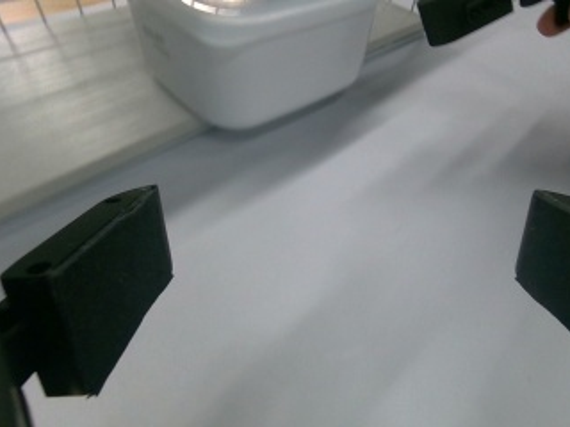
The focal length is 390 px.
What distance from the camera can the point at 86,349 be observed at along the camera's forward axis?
2.60 inches

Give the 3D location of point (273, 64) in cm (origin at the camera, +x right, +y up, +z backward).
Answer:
(-0.6, 7.7, -20.0)

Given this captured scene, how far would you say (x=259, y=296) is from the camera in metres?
0.170

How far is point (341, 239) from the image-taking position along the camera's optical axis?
19.2 centimetres

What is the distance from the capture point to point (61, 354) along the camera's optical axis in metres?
0.064

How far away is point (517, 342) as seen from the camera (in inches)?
6.25

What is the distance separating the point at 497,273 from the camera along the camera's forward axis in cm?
18.2

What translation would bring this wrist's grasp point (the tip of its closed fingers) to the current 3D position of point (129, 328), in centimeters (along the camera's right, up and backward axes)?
(-4.9, -2.0, 3.3)

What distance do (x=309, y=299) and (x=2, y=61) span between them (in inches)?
9.53

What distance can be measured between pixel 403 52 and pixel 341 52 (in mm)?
131

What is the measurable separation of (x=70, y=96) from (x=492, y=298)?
25.2 cm

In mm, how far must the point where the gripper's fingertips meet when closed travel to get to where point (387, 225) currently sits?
95

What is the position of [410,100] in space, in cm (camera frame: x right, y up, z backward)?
(9.2, 8.3, -27.6)

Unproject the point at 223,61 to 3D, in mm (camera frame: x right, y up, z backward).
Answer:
(-29, 73, -187)

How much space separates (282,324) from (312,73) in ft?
0.462

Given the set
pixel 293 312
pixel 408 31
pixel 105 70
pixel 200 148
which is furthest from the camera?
pixel 408 31

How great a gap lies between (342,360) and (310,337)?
1.6cm

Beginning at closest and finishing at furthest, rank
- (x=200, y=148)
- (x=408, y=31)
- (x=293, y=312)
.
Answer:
(x=293, y=312) < (x=200, y=148) < (x=408, y=31)

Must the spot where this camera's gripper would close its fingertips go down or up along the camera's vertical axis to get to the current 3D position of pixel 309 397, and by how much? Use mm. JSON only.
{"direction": "down", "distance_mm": 66}

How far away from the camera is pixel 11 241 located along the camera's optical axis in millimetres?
183

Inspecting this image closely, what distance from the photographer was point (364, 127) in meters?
0.253

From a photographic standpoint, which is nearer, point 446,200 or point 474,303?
point 474,303

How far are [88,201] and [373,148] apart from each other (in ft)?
0.531

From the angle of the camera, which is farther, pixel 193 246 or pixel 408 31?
pixel 408 31

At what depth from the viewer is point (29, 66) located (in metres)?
0.251

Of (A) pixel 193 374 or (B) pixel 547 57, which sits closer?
(A) pixel 193 374

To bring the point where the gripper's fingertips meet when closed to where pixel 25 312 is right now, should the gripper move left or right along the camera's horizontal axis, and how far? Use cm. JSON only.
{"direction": "left", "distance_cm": 5.9}
